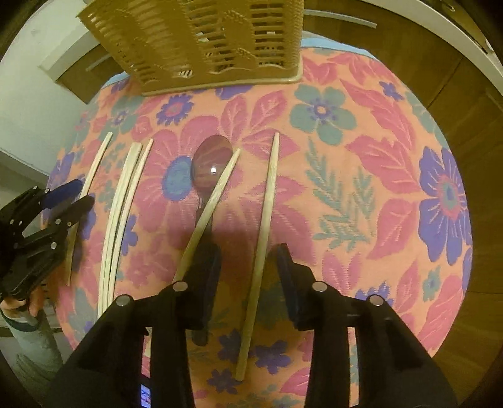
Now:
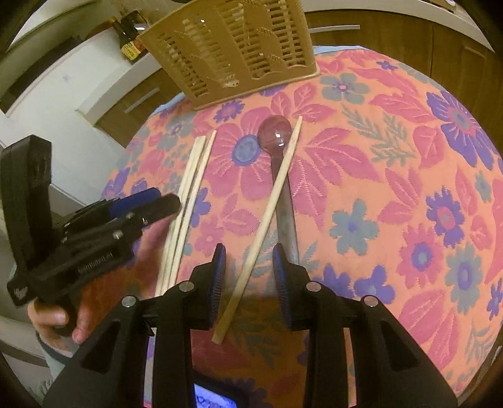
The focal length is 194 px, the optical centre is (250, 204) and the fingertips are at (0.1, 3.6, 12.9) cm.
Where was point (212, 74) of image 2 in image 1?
[161, 61]
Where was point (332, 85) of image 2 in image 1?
[308, 104]
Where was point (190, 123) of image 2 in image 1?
[134, 114]
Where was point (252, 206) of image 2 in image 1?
[174, 255]
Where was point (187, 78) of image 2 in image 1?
[131, 62]
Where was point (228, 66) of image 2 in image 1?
[181, 54]
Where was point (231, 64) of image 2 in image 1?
[185, 52]
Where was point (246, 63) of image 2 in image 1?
[204, 53]
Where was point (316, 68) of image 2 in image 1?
[297, 71]
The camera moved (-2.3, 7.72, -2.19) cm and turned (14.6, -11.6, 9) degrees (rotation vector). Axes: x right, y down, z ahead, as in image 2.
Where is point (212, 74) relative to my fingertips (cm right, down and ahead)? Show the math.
Match in image 1: (161, 61)
Lens distortion: large, but it mostly cancels out here
With the camera's turn undone = (161, 61) rotated by (-14.6, 11.6, -9) degrees = (199, 142)
Disparity in y = 142 − 74 = 68 px
Pixels from centre = 142 − 204 = -62 px
Depth = (focal length × move down − pixels from centre × move ahead) ÷ disparity = (194 × 7.72 − (-62) × (-2.19)) ÷ 68 = (1497.68 − 135.78) ÷ 68 = 1361.9 ÷ 68 = 20.0 cm
Right of the camera ≈ -4.8 cm
Down from the camera ≈ -16.4 cm
Offset = (right, down, depth) − fingertips = (-4.8, -16.4, 20.0) − (0.1, 3.6, 12.9) = (-4.9, -20.0, 7.1) cm
Between the fingers? no
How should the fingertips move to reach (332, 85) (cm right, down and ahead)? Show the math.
Match in image 1: (308, 104)
Lens distortion: too large to triangulate
Depth ≈ 17.6 cm
Right of the camera ≈ 9.3 cm
Down from the camera ≈ -13.6 cm
Offset = (right, down, depth) − fingertips = (9.3, -13.6, 17.6) − (0.1, 3.6, 12.9) = (9.2, -17.2, 4.7) cm
Between the fingers? no
